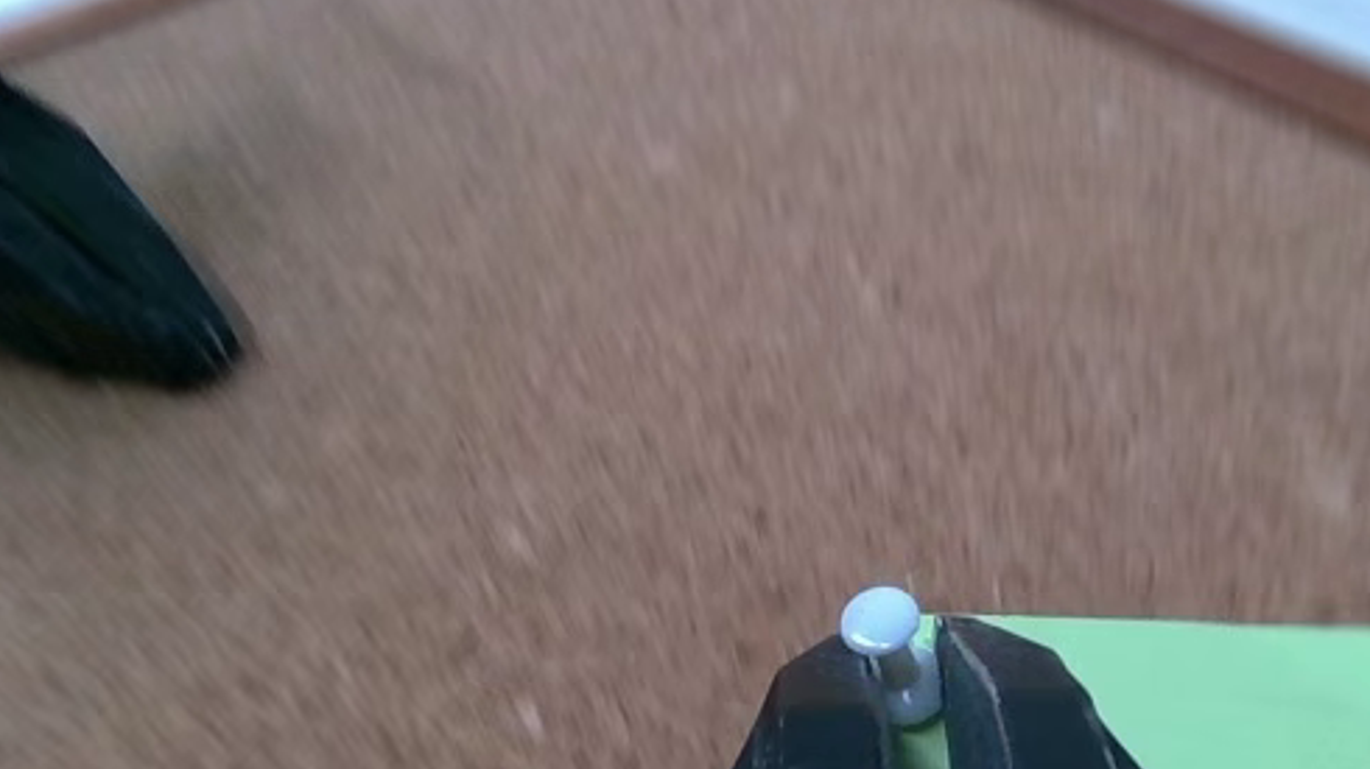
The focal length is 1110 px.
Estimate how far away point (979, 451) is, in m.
0.136
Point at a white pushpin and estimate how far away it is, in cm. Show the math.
Pixel: (879, 624)
Edge pixels: (864, 590), (929, 720)
Apparent span = sqrt((929 - 864)^2 + (720 - 590)^2) = 145 px
Actual span: about 1.3 cm
Depth = focal length * actual span / apparent span = 1110 * 1.3 / 145 = 10.0 cm
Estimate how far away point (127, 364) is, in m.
0.154
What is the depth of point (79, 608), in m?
0.134
